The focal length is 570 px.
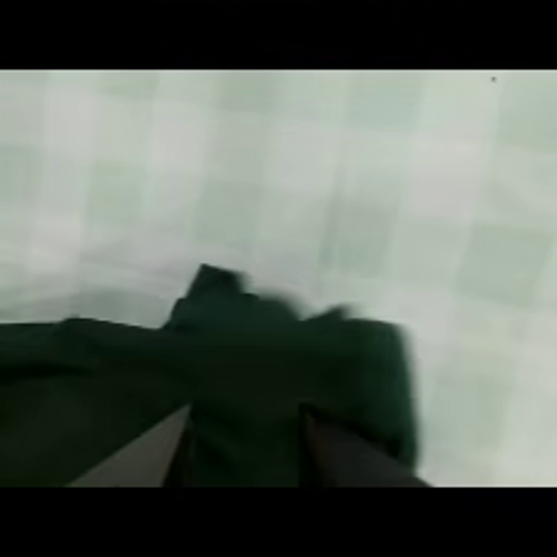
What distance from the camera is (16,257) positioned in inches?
15.78

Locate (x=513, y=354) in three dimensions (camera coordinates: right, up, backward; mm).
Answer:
(145, -24, -305)

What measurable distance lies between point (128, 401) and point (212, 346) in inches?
2.65

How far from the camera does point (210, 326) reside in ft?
1.139

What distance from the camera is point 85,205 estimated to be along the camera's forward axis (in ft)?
1.243

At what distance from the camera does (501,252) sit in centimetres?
30.3

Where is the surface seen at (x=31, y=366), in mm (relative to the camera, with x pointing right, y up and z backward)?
(-138, -37, -373)

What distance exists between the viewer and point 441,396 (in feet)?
1.045

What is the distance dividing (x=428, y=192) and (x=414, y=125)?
0.037m

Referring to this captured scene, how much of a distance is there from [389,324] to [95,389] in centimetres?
18.7

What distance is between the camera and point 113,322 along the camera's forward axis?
0.382 meters

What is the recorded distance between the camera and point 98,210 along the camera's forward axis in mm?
376

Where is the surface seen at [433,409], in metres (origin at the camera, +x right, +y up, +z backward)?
(0.108, -0.056, -0.320)

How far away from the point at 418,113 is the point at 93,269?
0.734 ft

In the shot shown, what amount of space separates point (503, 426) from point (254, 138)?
214 mm

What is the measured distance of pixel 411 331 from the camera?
1.052 feet

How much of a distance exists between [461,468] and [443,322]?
0.270 ft

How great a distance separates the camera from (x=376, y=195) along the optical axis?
0.319 meters
